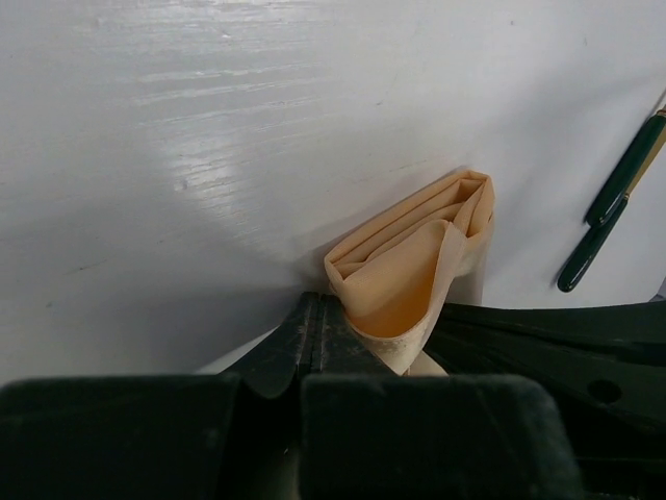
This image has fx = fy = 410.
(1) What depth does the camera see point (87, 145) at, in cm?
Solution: approx. 8.6 centimetres
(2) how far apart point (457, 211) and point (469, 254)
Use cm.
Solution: approx. 1.7 centimetres
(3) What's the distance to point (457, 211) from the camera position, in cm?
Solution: approx. 15.8 centimetres
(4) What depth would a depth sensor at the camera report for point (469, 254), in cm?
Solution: approx. 15.8 centimetres
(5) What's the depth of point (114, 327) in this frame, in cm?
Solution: approx. 10.8 centimetres
